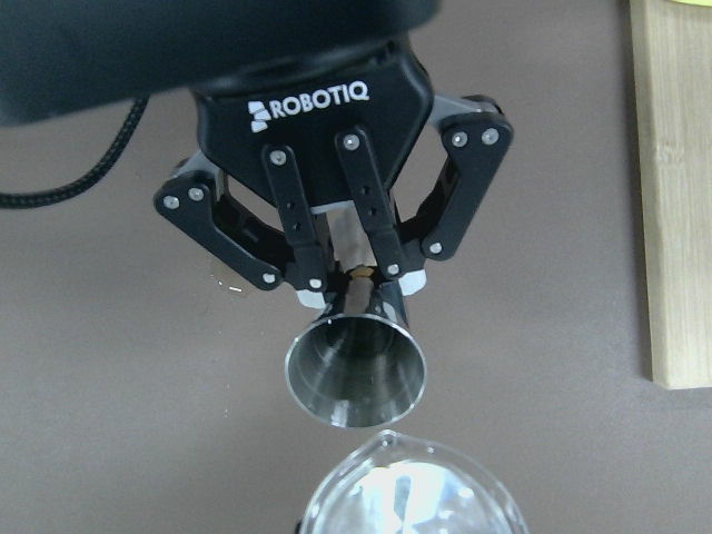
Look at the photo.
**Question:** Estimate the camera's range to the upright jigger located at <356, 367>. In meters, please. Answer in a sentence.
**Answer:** From the viewpoint of this photo, the upright jigger located at <356, 367> is 0.20 m away.

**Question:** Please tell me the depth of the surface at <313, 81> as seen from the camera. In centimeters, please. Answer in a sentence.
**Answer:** Along the camera's viewing axis, the surface at <313, 81> is 14 cm out.

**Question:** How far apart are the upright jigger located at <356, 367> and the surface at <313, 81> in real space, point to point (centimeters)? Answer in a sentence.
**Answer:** Measured point to point, the upright jigger located at <356, 367> and the surface at <313, 81> are 11 cm apart.

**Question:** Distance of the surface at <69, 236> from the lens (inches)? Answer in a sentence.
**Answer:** The camera is separated from the surface at <69, 236> by 14 in.

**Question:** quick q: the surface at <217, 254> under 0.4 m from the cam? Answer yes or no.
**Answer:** Yes

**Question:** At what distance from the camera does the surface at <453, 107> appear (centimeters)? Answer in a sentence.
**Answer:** In this image, the depth of the surface at <453, 107> is roughly 15 cm.

